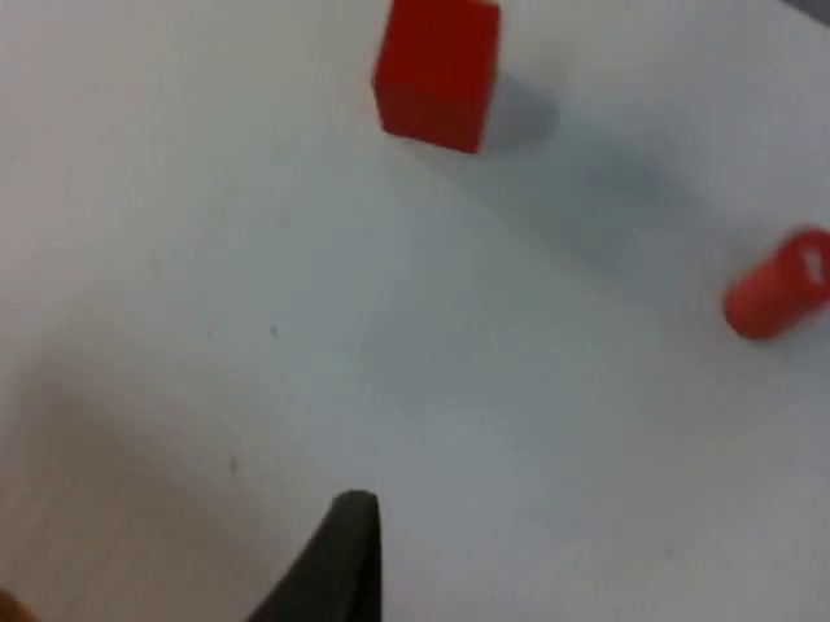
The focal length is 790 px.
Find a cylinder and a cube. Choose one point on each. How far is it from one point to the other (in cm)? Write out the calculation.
Cylinder: pixel (777, 289), depth ≈ 31.7 cm
Cube: pixel (437, 68), depth ≈ 34.5 cm
Offset across the image ≈ 16.6 cm
Depth offset = 34.5 - 31.7 = 2.8 cm
Total distance = sqrt(offset across the image^2 + depth offset^2) = sqrt(16.6^2 + 2.8^2) = 16.8 cm
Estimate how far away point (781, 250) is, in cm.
30.9
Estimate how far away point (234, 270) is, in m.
0.379
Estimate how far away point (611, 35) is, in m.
0.401
